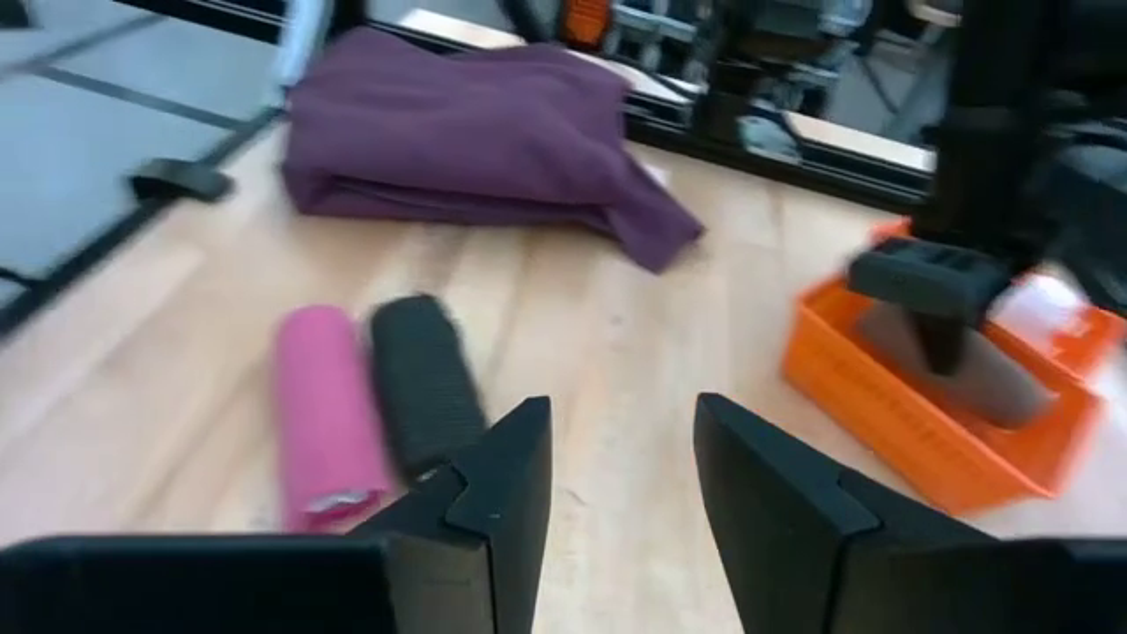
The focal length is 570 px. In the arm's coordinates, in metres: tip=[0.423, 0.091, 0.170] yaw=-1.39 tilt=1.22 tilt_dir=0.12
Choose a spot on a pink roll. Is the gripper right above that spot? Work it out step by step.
Pink roll: pixel (335, 464)
Spot straight below the gripper: below the picture
Offset right in the picture: about -0.083 m
Offset up in the picture: about 0.064 m
Picture right, in the arm's axes = (cos(yaw), sin(yaw)) = (cos(-1.39), sin(-1.39)) = (0.180, -0.984)
Picture up, in the arm's axes = (-sin(yaw), cos(yaw)) = (0.984, 0.180)
Move = offset right * picture right + offset up * picture up = -0.083 * (0.180, -0.984) + 0.064 * (0.984, 0.180) = (0.048, 0.093) m
Target = tip + move = (0.423, 0.091) + (0.048, 0.093) = (0.471, 0.184) m
Length of the move = sqrt(0.048^2 + 0.093^2) = 0.105 m
Lined up (within 0.02 m)? 0.105 >= 0.02, so no
